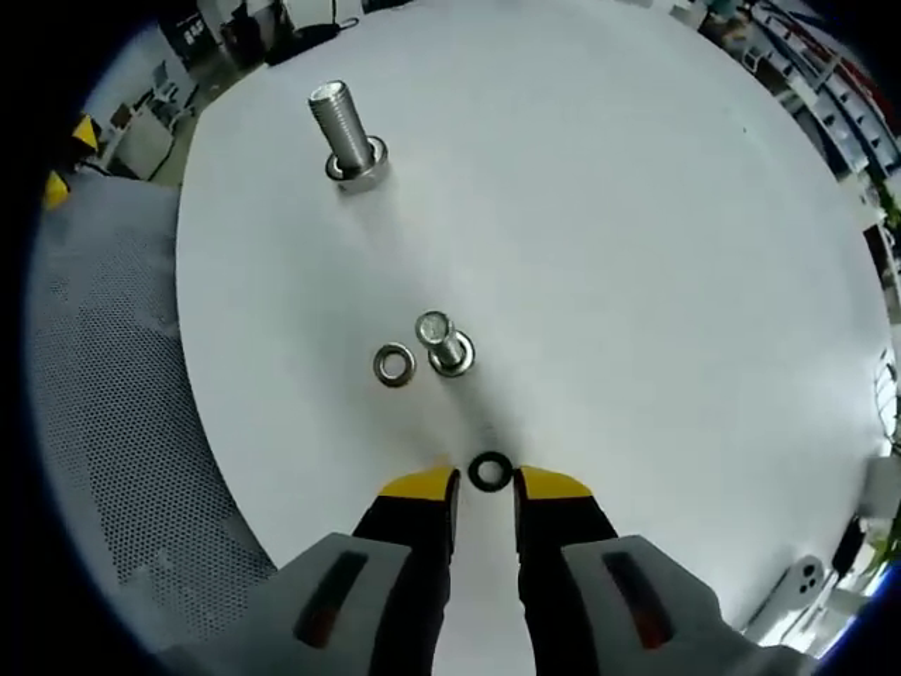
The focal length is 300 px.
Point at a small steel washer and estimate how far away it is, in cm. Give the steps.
Location: (392, 348)
Edge pixels: (394, 342), (394, 386)
Size in pixels = 386 - 342 = 44 px
Physical size ≈ 1.9 cm
Distance from the camera = focal length * physical size / size in pixels = 300 * 1.9 / 44 = 13.0 cm
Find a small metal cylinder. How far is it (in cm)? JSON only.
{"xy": [332, 106], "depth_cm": 8.8}
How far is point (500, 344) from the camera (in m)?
0.129
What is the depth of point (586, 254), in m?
0.138
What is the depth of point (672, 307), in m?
0.134
